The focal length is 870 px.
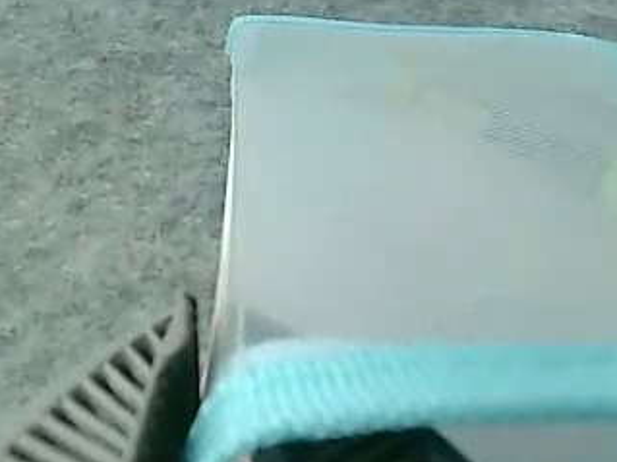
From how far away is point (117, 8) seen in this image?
0.291 m

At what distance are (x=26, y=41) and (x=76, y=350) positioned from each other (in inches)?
4.62

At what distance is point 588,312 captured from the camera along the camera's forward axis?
19.9 cm

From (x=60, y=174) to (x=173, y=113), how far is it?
0.038 metres

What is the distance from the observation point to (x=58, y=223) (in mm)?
241

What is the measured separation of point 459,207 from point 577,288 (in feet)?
0.112

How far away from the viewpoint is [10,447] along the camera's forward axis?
0.309 ft

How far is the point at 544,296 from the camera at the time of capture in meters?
0.201

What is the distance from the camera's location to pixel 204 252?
0.234 metres

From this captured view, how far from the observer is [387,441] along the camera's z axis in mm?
99

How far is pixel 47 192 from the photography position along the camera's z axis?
0.248 metres

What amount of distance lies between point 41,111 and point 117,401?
0.181 m

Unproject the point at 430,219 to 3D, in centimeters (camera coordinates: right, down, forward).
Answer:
(3.0, -0.3, 21.5)

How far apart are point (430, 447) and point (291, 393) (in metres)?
0.016

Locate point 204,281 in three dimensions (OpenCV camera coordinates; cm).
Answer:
(-2.7, 1.3, 22.9)

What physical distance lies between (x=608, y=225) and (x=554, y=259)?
19 millimetres

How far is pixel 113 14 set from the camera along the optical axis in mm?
289

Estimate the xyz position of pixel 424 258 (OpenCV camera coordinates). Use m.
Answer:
(0.027, 0.006, 0.206)
